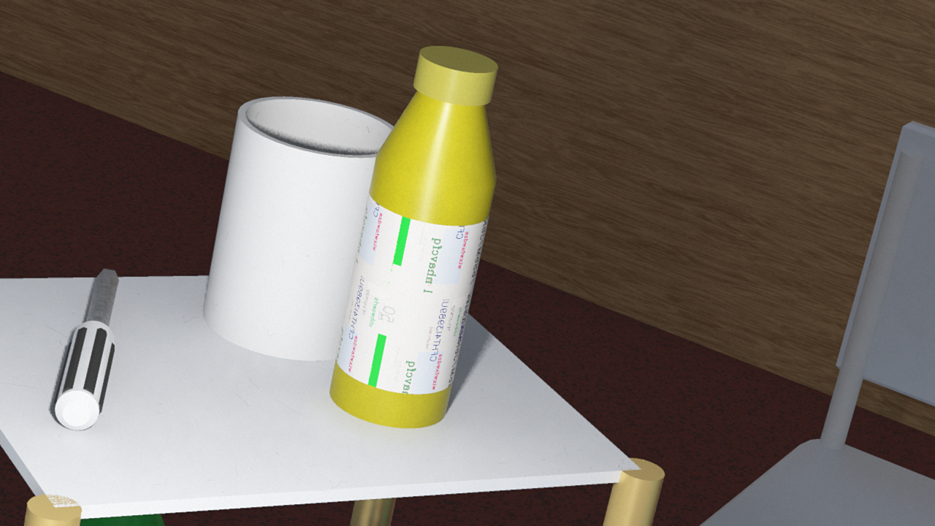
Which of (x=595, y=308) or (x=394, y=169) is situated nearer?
(x=394, y=169)

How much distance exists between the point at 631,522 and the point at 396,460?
101 millimetres

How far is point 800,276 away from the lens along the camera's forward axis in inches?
164.09

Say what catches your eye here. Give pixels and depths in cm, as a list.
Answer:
- mug [291,225]: 97.2 cm
- bottle [419,247]: 92.5 cm

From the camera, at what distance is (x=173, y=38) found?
467.5 centimetres

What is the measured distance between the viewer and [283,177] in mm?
966

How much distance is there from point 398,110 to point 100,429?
11.772 feet

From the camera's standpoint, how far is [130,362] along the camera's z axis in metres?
0.959

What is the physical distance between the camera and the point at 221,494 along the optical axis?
0.872 meters

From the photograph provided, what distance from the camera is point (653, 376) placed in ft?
13.490

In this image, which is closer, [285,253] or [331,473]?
[331,473]

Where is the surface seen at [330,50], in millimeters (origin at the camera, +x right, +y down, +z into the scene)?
(-252, -390, 4513)

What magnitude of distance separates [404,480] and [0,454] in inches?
100.80

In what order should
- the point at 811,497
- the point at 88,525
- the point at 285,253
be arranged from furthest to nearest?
the point at 811,497
the point at 88,525
the point at 285,253

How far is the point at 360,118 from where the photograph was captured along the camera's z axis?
1.020 meters

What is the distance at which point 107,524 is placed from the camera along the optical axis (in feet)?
4.591

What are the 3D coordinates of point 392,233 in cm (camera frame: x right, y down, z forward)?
(-2.8, -1.1, 92.7)

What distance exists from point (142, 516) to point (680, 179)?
114.12 inches
